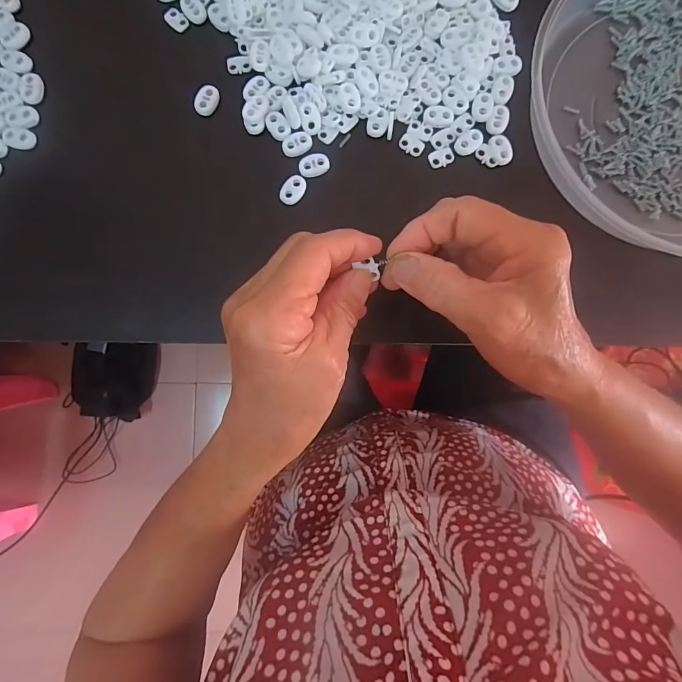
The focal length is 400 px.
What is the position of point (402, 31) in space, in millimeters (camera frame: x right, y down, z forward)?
(47, -237, 287)

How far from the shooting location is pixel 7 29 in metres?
0.283

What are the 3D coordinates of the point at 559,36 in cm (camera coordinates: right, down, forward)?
(16.9, -23.7, 29.4)

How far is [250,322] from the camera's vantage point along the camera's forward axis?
0.162m

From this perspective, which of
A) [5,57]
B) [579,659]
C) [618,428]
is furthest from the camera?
[5,57]

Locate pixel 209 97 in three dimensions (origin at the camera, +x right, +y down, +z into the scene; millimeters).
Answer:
(-98, -181, 282)

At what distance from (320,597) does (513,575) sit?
101 millimetres

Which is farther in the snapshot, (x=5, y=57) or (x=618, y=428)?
(x=5, y=57)

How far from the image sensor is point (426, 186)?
0.958ft

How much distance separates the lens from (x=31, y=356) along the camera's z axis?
3.336 feet

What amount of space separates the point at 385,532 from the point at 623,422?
0.149 metres

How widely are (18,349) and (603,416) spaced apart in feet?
3.977

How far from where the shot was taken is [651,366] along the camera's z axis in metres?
0.592

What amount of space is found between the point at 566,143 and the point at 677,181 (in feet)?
0.283

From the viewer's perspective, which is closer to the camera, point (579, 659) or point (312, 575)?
point (579, 659)

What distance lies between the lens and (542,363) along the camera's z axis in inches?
7.52

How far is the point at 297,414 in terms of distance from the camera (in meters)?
0.183

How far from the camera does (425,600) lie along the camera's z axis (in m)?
0.209

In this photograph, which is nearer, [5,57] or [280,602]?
[280,602]

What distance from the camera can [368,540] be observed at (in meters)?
0.254

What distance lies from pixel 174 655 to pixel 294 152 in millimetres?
343

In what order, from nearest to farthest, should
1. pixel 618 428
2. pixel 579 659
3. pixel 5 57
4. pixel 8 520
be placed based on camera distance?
pixel 579 659 → pixel 618 428 → pixel 5 57 → pixel 8 520

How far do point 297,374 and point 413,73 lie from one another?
0.254 m
